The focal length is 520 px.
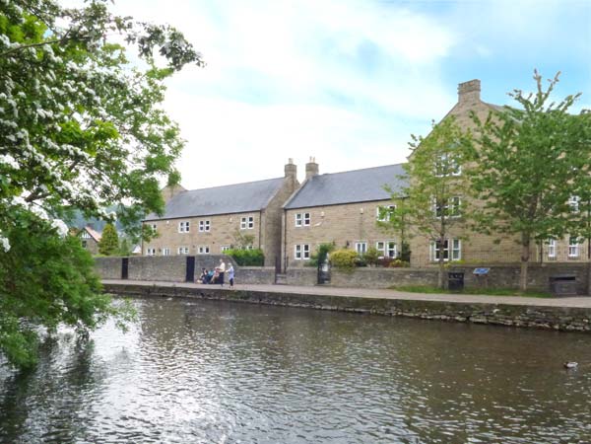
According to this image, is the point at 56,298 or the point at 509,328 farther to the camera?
the point at 509,328

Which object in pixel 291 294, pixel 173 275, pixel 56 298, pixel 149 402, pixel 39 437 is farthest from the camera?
pixel 173 275

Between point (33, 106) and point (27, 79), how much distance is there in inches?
13.1

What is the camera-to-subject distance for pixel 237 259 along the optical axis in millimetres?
43156

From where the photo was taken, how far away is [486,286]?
27609mm

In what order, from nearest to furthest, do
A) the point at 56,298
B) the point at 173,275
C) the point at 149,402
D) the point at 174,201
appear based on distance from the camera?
the point at 149,402
the point at 56,298
the point at 173,275
the point at 174,201

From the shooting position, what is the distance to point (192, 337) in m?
17.6

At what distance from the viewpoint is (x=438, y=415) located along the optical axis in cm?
935

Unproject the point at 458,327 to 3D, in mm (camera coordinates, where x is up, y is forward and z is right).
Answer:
(-4087, 20078, 6351)

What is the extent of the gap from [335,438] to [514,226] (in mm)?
19421

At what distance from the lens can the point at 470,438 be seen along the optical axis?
324 inches

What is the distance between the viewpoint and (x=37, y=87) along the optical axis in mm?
6051

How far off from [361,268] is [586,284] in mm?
12751

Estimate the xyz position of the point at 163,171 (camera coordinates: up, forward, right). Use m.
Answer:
(2.08, 21.16, -5.44)

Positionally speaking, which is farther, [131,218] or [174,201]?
[174,201]

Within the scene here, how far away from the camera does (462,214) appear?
91.4 ft

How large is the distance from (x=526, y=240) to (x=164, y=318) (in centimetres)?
1775

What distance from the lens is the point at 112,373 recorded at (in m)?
12.4

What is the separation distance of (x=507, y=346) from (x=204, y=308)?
643 inches

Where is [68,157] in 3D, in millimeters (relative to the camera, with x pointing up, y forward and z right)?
(910, 7266, -3201)

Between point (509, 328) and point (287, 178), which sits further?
point (287, 178)

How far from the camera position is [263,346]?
52.2ft

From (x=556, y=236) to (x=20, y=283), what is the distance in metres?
25.3
